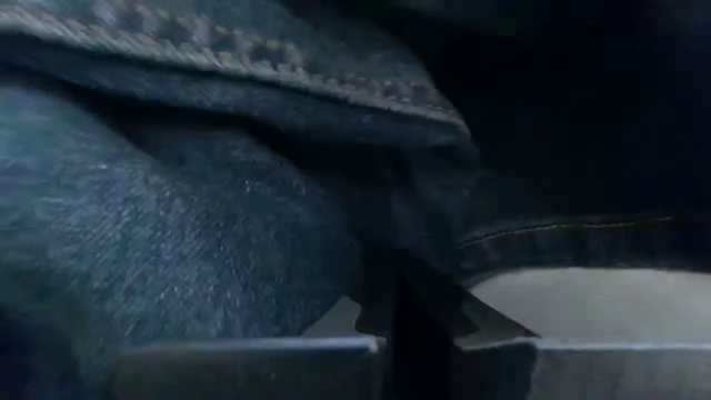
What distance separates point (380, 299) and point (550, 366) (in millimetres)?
40

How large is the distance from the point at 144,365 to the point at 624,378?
0.048 m

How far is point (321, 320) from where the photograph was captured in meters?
0.064

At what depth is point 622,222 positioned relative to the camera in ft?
0.451

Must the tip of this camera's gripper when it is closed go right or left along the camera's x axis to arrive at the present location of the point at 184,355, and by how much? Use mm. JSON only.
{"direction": "left", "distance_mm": 28}

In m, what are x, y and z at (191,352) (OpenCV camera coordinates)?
(-0.017, 0.015, 0.035)

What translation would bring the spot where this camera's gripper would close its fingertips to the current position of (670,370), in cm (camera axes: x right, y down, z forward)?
(2.0, -0.2, -7.4)

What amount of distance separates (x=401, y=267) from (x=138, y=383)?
0.063 metres

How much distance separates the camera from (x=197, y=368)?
0.036m

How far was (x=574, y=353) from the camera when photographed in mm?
35

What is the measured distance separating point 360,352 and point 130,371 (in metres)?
0.023

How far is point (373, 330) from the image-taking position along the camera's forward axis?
0.060m

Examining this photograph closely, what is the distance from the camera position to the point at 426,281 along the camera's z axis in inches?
3.17

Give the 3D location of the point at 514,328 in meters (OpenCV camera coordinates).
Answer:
(0.027, 0.022, 0.061)

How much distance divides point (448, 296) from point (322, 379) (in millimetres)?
43

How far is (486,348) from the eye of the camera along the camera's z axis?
0.154 ft

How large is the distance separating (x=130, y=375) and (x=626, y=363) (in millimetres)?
49

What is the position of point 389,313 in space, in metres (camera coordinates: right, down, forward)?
(0.005, 0.021, 0.067)

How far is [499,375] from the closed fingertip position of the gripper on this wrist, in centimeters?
6.8

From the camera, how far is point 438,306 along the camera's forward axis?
0.069 metres

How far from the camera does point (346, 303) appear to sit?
70mm
